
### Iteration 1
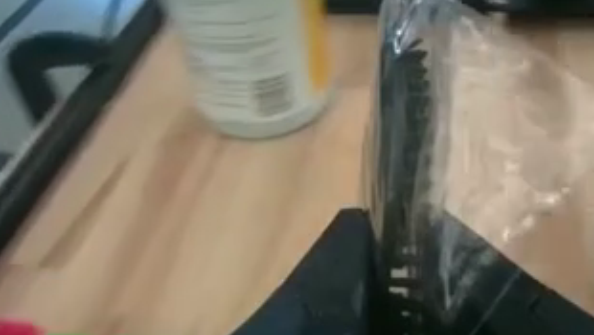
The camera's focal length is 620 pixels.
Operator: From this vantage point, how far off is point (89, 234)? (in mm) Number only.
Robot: 416

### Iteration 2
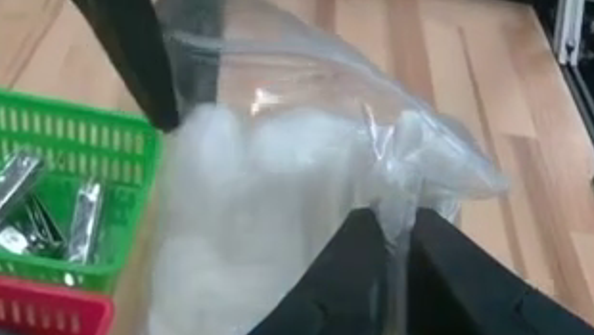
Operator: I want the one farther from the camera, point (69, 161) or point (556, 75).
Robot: point (556, 75)
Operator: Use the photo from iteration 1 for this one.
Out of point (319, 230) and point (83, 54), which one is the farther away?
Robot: point (83, 54)
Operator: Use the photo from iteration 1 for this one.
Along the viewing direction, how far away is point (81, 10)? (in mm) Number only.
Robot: 2373
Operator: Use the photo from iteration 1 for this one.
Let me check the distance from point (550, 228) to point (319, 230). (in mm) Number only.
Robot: 140
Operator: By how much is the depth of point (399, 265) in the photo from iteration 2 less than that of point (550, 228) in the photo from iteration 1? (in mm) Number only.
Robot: 271
